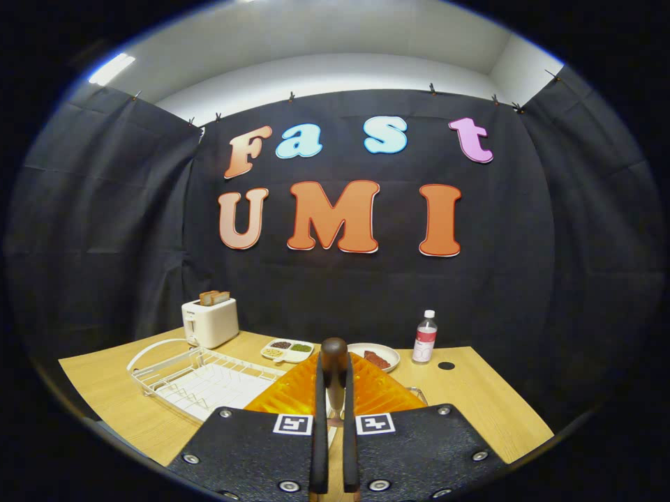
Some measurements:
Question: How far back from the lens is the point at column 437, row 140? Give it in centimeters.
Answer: 78.2 cm from the camera.

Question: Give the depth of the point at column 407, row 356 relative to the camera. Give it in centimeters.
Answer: The depth is 61.1 cm.

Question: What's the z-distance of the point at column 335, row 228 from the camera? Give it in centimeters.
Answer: 81.9 cm or so.

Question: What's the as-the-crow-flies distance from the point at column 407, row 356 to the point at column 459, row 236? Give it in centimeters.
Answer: My estimate is 49.8 cm.

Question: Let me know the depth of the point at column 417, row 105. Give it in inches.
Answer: Somewhere near 32.4 in.

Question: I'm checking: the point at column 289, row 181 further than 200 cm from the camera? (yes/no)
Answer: No.

